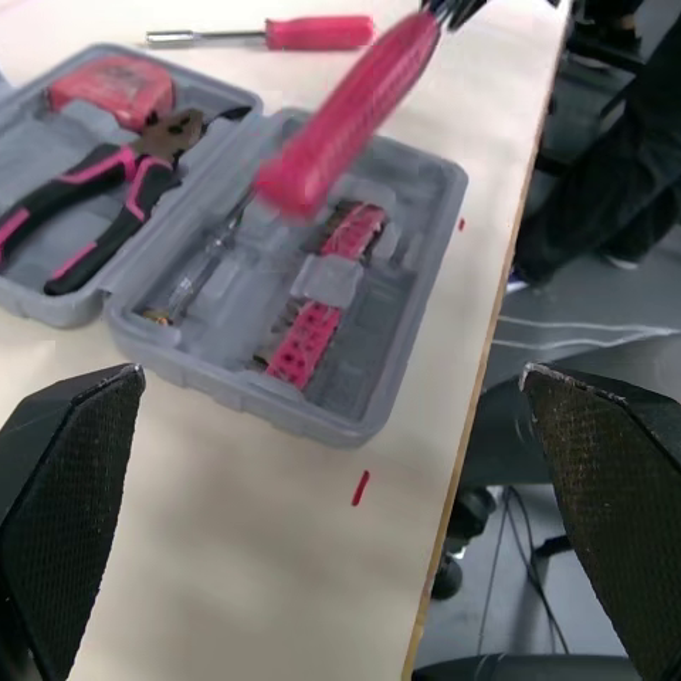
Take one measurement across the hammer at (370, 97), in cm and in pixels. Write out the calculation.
Real size ≈ 2.1 cm
Edges: (345, 77), (389, 112)
Size in the image = √((389 − 345)² + (112 − 77)²) = 56 px
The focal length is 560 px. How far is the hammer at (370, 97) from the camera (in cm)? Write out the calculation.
Depth = focal length × real size / size in the image = 560 × 2.1 / 56 = 21.0 cm
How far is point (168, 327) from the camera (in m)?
0.23
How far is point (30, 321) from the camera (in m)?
0.23
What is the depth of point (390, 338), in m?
0.25
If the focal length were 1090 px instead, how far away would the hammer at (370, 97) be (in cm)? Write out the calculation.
Depth = focal length × real size / size in the image = 1090 × 2.1 / 56 = 40.9 cm
